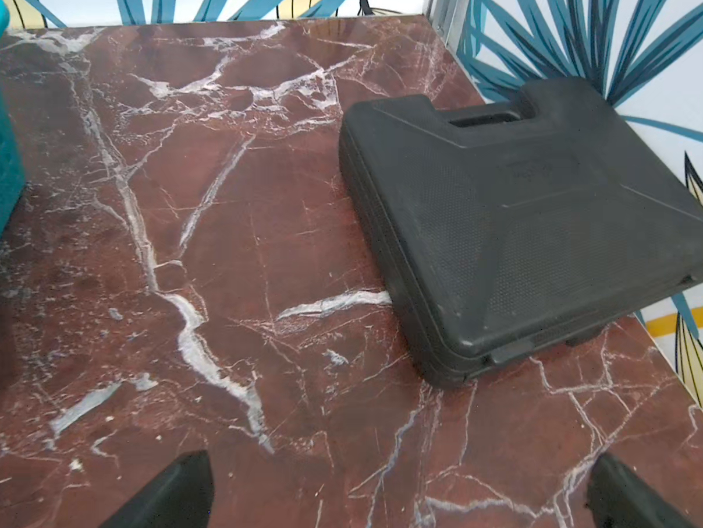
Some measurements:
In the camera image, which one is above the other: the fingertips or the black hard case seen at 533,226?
the black hard case seen at 533,226
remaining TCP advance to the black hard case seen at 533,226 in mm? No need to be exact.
161 millimetres
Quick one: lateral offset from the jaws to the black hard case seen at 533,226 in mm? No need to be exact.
right: 84 millimetres
